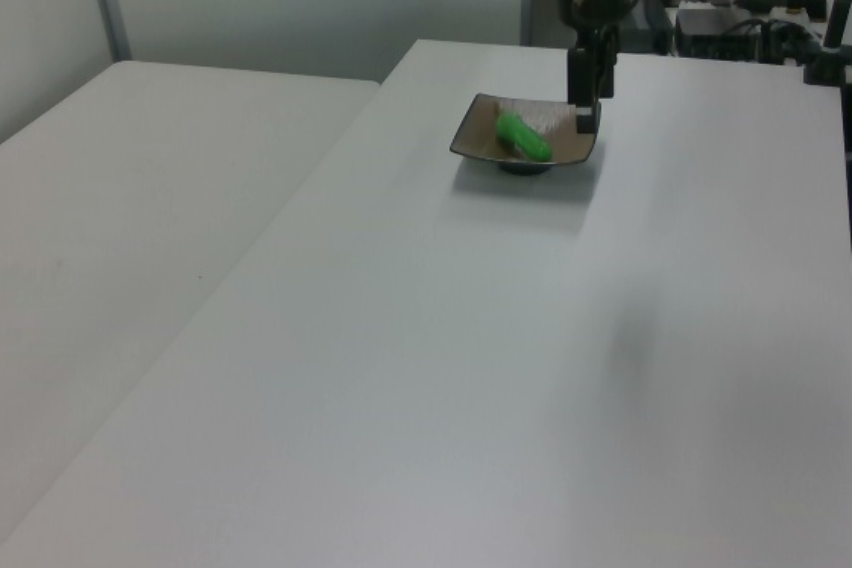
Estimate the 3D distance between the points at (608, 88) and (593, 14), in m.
0.144
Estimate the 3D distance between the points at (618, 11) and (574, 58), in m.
0.067
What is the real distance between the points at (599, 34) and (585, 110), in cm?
8.2
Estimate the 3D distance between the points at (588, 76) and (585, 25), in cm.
5.5
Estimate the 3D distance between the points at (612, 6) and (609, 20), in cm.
1.4
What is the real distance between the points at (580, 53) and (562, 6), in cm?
6.1
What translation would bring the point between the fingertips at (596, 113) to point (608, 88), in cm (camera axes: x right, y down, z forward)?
2.0, -3.3, 2.3
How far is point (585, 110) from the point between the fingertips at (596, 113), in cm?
5.7
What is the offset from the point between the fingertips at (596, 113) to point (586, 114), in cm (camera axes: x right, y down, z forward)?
-2.4, 1.2, -5.6
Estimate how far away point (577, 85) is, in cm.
100.8
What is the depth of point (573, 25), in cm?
98.4
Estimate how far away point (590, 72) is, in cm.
96.9
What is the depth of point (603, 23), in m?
0.971
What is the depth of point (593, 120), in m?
1.023
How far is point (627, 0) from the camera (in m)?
0.976
